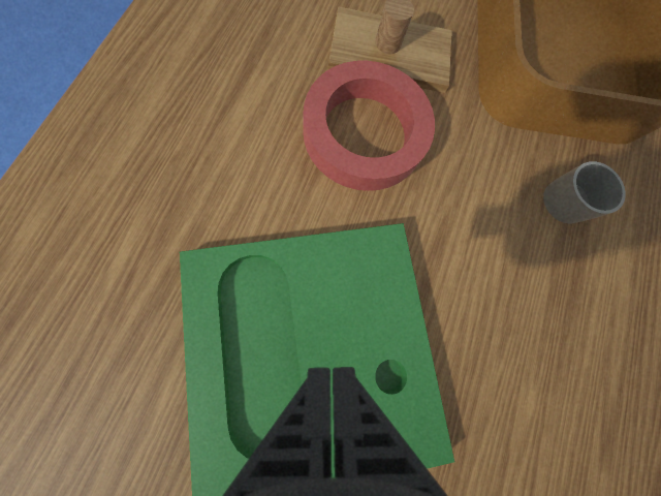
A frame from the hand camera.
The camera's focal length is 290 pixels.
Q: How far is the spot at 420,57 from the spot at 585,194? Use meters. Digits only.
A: 0.202
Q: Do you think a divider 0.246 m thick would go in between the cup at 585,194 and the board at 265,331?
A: No.
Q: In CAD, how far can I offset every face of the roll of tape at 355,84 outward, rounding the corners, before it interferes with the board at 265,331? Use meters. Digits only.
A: 0.036
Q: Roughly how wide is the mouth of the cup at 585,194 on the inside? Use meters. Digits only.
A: 0.041
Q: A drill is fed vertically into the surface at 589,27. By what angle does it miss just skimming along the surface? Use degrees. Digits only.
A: 90
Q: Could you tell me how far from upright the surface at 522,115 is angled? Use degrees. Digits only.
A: 0
